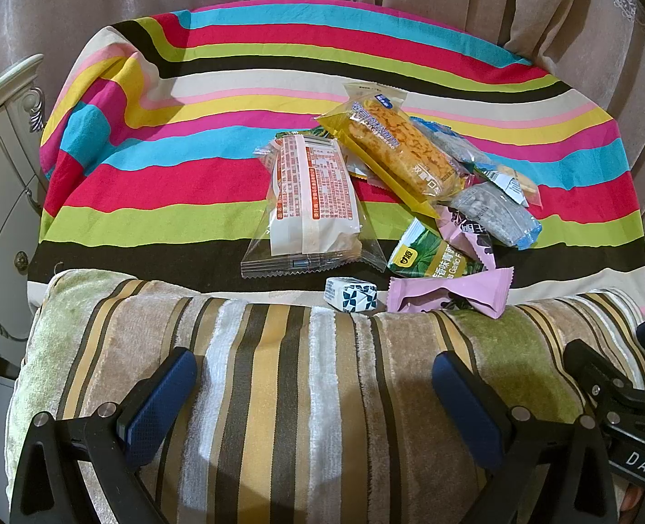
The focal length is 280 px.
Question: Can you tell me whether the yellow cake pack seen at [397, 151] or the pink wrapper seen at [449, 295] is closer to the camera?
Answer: pink wrapper

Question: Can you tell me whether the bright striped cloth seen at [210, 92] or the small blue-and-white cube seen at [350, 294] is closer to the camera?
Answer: small blue-and-white cube

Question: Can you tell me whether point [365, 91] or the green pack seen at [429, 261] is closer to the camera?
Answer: green pack seen at [429, 261]

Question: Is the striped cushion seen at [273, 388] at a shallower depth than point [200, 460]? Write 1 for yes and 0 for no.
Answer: 0

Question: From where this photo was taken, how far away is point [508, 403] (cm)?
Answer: 8.7

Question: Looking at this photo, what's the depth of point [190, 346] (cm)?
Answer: 10.2

